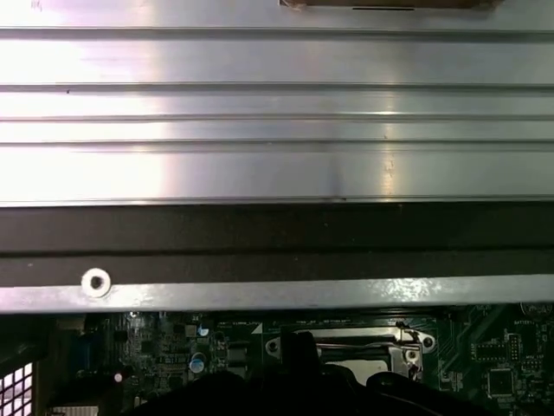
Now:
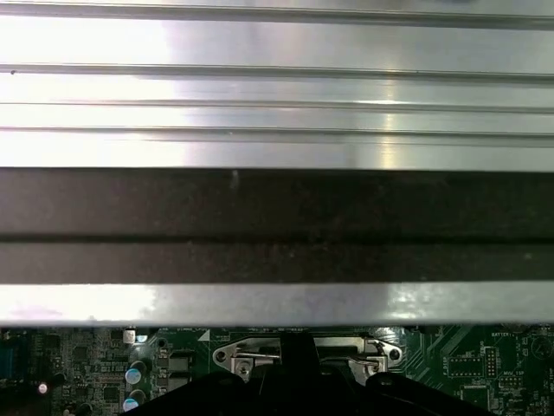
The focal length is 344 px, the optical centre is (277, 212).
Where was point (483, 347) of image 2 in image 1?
[507, 334]
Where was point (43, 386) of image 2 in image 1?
[118, 375]
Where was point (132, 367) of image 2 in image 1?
[194, 357]
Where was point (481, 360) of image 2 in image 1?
[505, 346]
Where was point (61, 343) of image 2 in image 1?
[128, 338]
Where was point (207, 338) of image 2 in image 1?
[260, 331]
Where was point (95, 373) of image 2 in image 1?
[160, 364]
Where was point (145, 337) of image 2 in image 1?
[207, 331]
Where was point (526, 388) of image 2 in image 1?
[546, 370]
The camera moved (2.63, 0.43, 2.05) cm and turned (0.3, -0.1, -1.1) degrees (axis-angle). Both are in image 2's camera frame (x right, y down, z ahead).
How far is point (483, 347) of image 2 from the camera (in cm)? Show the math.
Match in image 1: (507, 334)
Lens distortion: small
Without the rotation = (507, 334) rotated by (-0.3, 0.1, 1.1) degrees = (506, 341)
Disparity in x = 506 − 483 = 23 px
Pixels from centre = 506 − 277 = 229 px
Depth = (focal length × move right − pixels from centre × move ahead) / disparity = (344 × 2.63 − 229 × 2.05) / 23 = (904.72 − 469.45) / 23 = 435.27 / 23 = 18.9 cm
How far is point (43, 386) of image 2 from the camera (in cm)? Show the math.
Match in image 1: (118, 375)
Lens distortion: small
Without the rotation = (118, 375) rotated by (-0.3, 0.1, 1.1) degrees = (115, 374)
Disparity in x = 115 − 43 = 72 px
Pixels from centre = 115 − 277 = -162 px
Depth = (focal length × move right − pixels from centre × move ahead) / disparity = (344 × 2.63 − (-162) × 2.05) / 72 = (904.72 − (-332.1)) / 72 = 1236.82 / 72 = 17.2 cm
